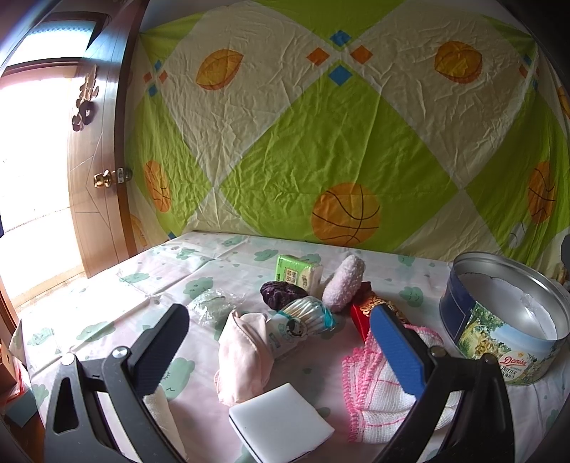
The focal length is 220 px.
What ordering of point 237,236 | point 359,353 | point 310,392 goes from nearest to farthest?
1. point 310,392
2. point 359,353
3. point 237,236

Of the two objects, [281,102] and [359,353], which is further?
[281,102]

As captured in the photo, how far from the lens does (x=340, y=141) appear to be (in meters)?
0.377

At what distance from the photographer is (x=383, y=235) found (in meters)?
0.432

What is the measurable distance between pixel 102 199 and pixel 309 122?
0.816 metres

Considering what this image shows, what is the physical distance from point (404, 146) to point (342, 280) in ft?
0.956

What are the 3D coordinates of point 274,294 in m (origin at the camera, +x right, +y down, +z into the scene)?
(-0.005, 0.063, 0.268)

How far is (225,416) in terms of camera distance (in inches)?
5.42

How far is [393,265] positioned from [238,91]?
1.686ft

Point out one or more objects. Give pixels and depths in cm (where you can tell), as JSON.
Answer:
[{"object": "green tissue pack", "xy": [298, 272], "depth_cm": 30.5}, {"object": "wooden door", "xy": [96, 160]}, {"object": "white sponge", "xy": [281, 424], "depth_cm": 11.0}, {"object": "fuzzy pink roll", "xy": [344, 283], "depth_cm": 24.6}, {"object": "clear bag", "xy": [210, 306]}, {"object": "open Danisa cookie tin", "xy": [506, 321]}]

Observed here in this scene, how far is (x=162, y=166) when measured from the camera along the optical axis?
0.561 metres

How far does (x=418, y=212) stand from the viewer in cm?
37.8

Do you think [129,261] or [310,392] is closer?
[310,392]

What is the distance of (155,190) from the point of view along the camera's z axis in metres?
0.609

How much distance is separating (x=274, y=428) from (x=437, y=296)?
320 millimetres

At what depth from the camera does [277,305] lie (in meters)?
0.264

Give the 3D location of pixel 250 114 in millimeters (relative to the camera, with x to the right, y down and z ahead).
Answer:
(-62, -286, 420)

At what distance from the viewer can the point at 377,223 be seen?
0.420 meters
